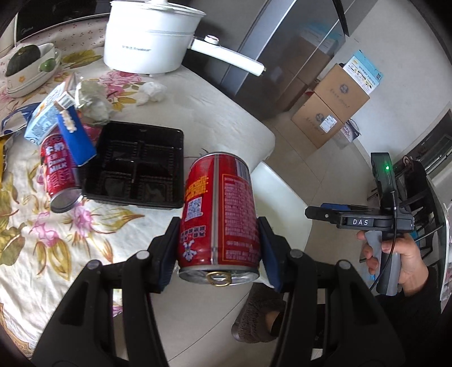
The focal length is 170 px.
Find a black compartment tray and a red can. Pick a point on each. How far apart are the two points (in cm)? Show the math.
Black compartment tray: at (137, 167), depth ≈ 18.9 cm
Red can: at (219, 249), depth ≈ 7.8 cm
Offset across the image ≈ 10.6 cm
Depth offset = 18.9 - 7.8 = 11.1 cm
Distance = sqrt(offset across the image^2 + depth offset^2) = sqrt(10.6^2 + 11.1^2) = 15.3 cm
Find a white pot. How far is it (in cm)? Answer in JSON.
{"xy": [143, 38], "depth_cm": 23.8}
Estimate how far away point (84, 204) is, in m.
0.16
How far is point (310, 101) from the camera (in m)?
1.05
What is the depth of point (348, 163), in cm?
144.2
